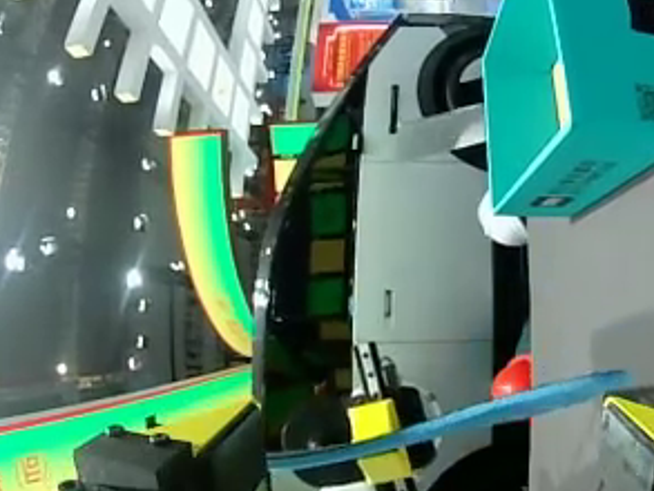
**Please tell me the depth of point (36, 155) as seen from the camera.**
509.7 centimeters.

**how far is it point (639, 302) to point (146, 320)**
721.4 centimeters.

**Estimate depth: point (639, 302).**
47.9 centimeters.

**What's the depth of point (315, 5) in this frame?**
752.0 centimeters.

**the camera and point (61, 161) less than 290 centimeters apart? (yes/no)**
No.

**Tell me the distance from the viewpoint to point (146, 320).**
686.3 centimeters.

